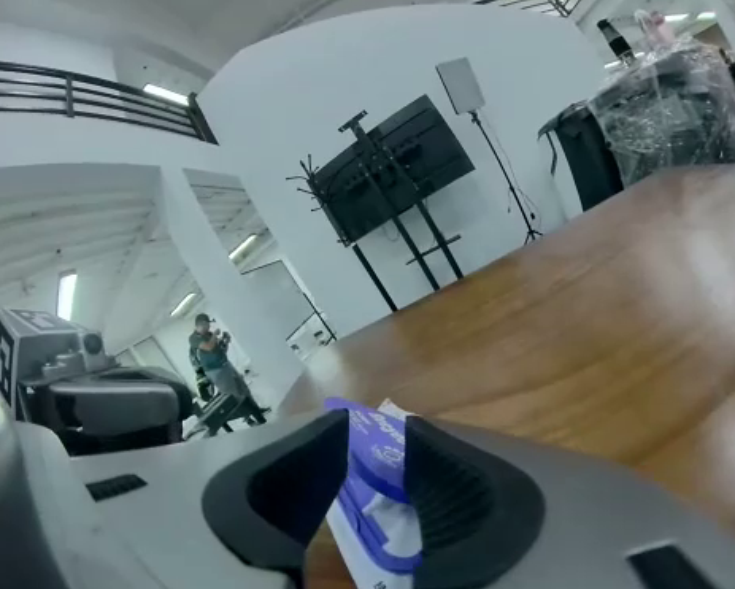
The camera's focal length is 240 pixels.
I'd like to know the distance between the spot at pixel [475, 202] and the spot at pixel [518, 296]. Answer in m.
1.79 m
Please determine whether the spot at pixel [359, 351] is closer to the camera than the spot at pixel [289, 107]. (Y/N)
Y
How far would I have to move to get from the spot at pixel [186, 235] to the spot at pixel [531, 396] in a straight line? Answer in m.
2.04 m
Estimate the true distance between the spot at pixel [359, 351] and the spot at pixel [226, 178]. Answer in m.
2.53 m
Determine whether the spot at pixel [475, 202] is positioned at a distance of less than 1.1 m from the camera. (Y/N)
N
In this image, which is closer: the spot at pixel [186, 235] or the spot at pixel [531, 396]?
the spot at pixel [531, 396]
